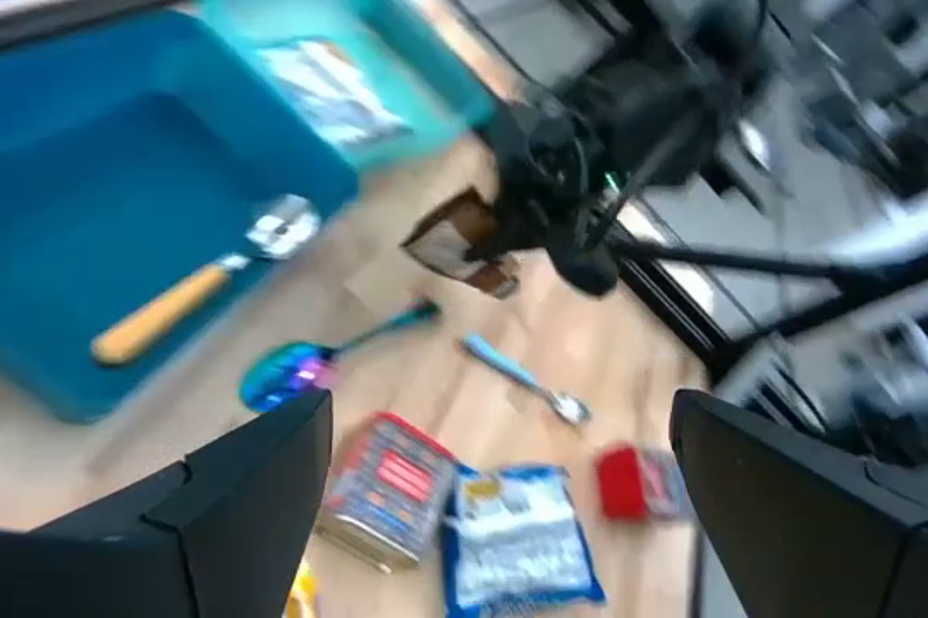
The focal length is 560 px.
**For this frame, decide whether the end effector is aligned with the packet at 456,249 to within 31 mm.**
No.

**How far must you still advance to be level with the packet at 456,249? Answer in a sentence.**
The axial distance from the jaws to the packet at 456,249 is 360 mm.

